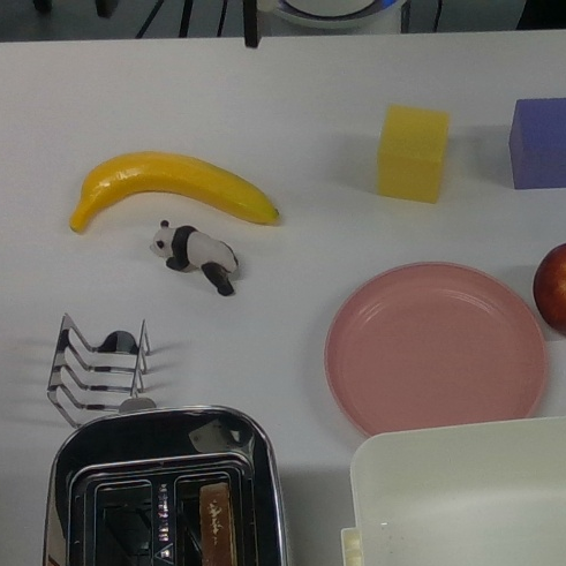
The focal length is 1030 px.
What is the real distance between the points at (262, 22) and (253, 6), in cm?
1.4
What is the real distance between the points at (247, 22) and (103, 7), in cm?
9.1
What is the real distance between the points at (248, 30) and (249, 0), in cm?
2.1
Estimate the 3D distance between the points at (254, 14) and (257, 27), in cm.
0.9
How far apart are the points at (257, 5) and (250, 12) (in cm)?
0.6
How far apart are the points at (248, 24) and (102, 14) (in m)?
0.093
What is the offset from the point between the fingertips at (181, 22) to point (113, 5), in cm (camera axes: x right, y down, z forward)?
-4.2, -1.1, 0.0
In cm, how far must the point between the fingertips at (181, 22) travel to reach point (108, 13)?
4.4
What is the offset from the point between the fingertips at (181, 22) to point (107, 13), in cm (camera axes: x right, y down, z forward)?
-4.4, -0.3, -0.6
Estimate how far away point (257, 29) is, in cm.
61.9
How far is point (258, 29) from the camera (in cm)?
61.9
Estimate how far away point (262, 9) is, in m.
0.607
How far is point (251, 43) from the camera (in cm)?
62.4
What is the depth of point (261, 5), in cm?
60.5
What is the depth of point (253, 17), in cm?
60.8
